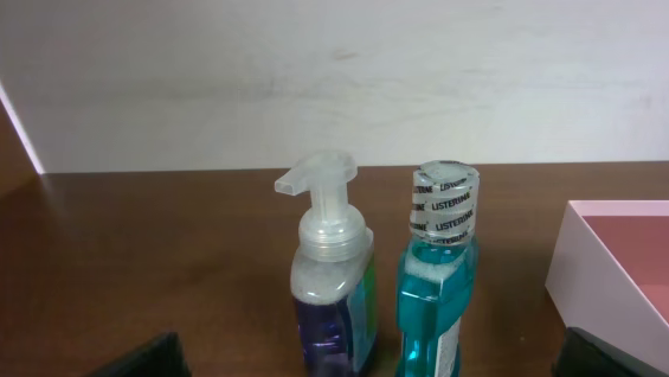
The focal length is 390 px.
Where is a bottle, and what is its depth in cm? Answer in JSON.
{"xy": [333, 280], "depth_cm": 22.4}
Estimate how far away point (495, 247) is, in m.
0.427
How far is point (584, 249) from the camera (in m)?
0.294
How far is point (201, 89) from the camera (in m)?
0.563
